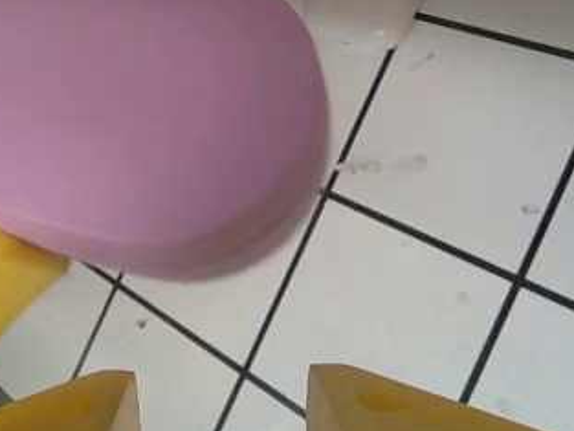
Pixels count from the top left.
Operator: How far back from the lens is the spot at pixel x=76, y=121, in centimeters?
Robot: 8.5
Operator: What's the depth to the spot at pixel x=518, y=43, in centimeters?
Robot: 33.9
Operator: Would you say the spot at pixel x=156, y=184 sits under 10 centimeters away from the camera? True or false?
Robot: True.
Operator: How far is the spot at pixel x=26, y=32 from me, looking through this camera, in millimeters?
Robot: 90
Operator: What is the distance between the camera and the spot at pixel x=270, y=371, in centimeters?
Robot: 37.0
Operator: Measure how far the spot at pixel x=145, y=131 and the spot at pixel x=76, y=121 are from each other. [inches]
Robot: 0.4
